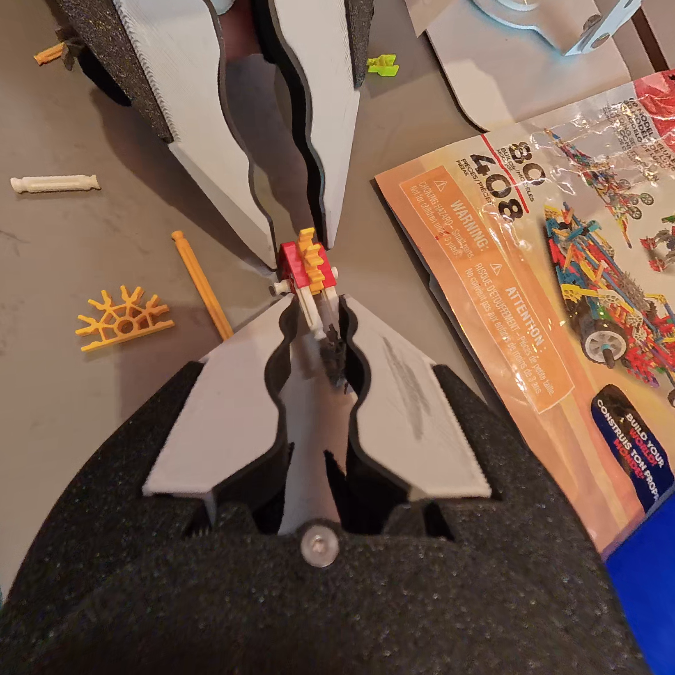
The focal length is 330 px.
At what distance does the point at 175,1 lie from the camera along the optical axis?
91 mm

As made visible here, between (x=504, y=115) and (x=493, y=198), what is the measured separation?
74 mm

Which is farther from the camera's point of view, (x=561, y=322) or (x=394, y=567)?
(x=561, y=322)

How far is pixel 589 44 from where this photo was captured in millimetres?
236

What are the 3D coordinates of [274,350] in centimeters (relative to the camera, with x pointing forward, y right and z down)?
(9.9, -1.9, 0.4)

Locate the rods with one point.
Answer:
(314, 311)

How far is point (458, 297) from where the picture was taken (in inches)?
7.26

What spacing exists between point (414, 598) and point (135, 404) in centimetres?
14.0

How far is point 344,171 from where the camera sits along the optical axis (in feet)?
0.458

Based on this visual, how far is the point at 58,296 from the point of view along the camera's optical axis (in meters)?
0.141

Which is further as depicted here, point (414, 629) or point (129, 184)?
point (129, 184)

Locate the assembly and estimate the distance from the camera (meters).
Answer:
[306,269], 0.148 meters

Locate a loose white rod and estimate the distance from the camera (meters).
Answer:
(54, 183), 0.143 meters

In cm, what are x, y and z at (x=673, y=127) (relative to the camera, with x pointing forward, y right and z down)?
(27.1, 26.3, -16.5)

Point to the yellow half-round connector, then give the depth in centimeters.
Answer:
(122,320), 14.2 centimeters

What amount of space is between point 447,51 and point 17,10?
0.242m

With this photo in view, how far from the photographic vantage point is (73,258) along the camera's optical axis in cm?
14.5

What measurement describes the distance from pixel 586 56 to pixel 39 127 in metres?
0.366

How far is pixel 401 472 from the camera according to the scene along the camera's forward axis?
0.068 metres

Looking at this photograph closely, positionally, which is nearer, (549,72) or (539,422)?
(539,422)

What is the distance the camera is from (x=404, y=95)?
212 millimetres

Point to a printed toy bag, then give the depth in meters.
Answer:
[568,303], 0.207 meters

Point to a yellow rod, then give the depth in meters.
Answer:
(201, 281), 0.154 meters
